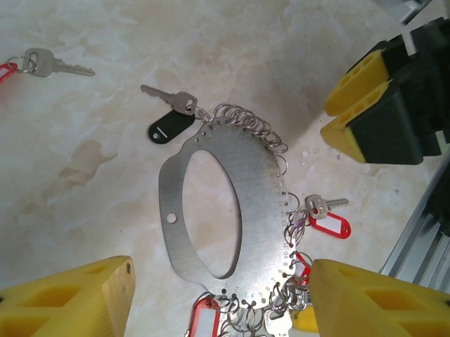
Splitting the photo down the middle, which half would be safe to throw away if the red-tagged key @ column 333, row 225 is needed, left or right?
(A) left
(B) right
A
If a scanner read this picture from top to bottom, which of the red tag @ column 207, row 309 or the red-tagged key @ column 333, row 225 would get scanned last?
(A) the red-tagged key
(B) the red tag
B
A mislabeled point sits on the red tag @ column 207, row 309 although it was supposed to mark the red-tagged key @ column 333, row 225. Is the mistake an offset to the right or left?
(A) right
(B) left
B
